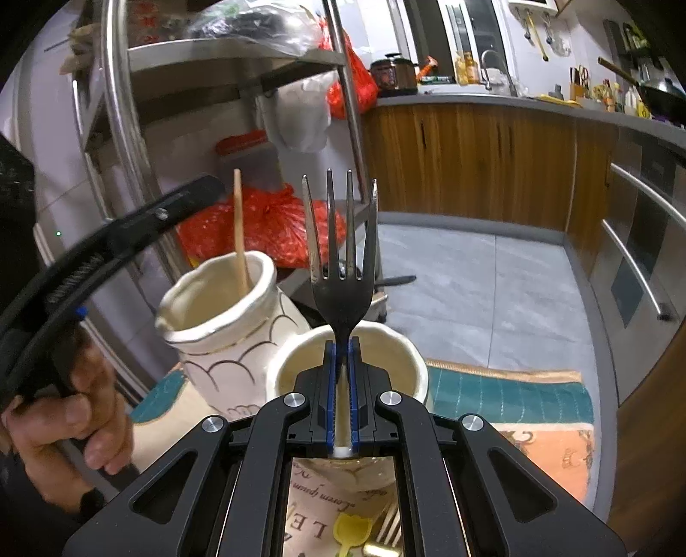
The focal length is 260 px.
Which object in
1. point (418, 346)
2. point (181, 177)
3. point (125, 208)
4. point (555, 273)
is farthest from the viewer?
point (555, 273)

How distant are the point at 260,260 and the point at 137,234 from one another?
0.274 feet

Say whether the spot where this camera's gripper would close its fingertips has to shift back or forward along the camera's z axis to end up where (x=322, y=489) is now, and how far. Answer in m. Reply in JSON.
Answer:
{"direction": "forward", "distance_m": 0.020}

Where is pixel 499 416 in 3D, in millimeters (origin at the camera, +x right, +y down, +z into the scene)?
(124, 105, 163)

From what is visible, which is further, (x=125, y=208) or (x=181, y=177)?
(x=181, y=177)

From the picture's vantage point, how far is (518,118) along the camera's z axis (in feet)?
2.904

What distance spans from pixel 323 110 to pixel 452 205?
3.084 feet

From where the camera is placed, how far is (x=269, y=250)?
449mm

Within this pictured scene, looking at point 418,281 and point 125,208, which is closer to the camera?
point 125,208

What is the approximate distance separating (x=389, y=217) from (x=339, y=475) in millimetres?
1610

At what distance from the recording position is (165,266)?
0.280 meters

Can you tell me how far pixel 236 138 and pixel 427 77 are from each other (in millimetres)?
1627

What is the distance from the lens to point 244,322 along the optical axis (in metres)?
0.121

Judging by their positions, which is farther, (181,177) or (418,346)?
(418,346)

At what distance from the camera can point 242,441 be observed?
0.063 metres

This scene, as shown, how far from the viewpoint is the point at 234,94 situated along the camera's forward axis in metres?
0.630

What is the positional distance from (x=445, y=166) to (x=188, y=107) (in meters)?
1.226

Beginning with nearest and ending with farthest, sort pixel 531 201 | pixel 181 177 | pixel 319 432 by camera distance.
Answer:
pixel 319 432
pixel 181 177
pixel 531 201

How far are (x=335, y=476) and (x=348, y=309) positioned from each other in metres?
0.084

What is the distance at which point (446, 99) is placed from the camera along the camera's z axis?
3.290ft

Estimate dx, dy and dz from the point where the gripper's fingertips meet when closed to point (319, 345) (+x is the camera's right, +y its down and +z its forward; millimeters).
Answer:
(-15, -1, 21)

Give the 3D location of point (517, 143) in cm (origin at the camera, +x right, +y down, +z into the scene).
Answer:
(86.7, -69.7, 96.6)

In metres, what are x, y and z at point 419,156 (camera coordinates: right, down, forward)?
(0.414, -0.691, 1.279)

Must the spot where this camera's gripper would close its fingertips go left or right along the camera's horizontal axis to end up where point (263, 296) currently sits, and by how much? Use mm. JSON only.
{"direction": "left", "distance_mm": 41}

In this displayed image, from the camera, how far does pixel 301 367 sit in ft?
0.470

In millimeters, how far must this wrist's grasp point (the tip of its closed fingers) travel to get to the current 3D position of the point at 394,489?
115

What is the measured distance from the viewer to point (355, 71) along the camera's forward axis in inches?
37.49
